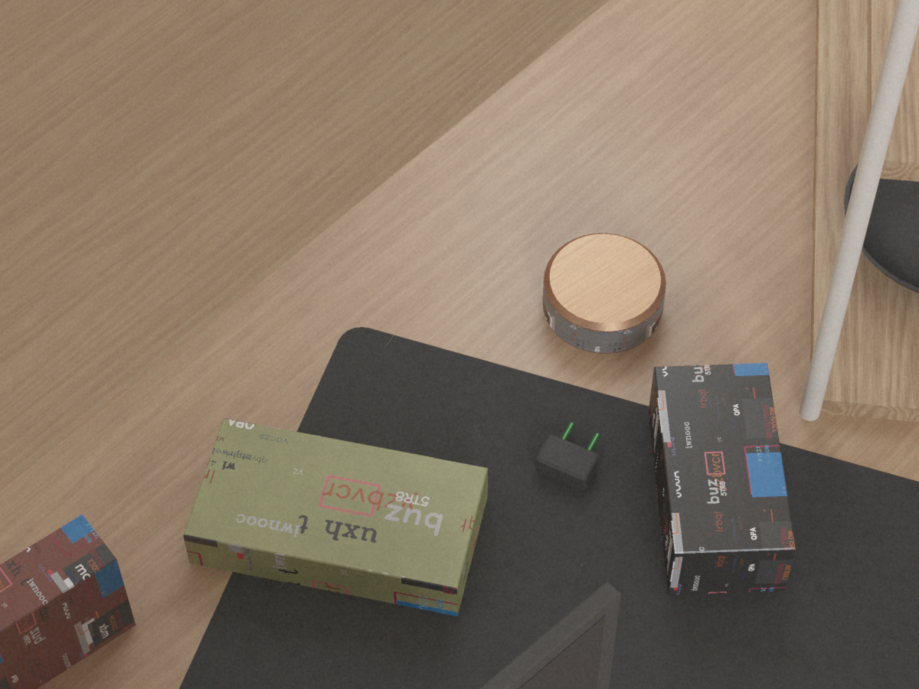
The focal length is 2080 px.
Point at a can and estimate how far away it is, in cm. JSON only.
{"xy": [603, 293], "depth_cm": 143.1}
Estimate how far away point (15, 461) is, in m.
2.50
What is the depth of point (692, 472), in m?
1.32
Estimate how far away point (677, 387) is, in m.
1.36
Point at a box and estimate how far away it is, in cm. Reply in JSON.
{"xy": [338, 516], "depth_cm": 132.8}
